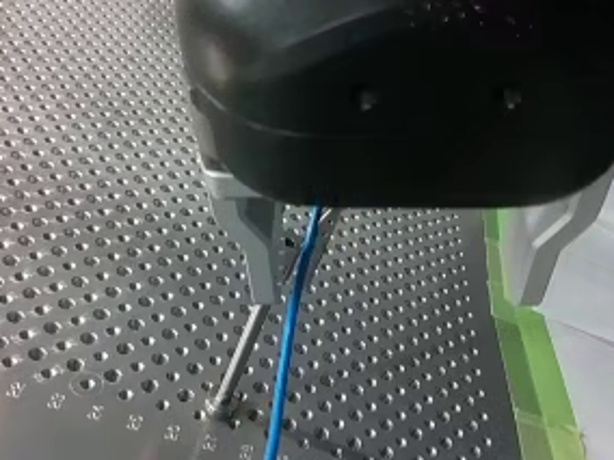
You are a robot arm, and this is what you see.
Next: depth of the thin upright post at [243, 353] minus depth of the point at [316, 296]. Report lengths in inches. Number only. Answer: -5.0
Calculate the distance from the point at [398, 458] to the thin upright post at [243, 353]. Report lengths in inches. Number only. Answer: 4.6
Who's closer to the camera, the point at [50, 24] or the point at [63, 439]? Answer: point at [63, 439]
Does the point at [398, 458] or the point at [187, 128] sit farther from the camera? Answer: point at [187, 128]
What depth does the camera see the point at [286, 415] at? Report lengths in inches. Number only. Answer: 14.8
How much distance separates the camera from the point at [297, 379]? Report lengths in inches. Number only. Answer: 15.7
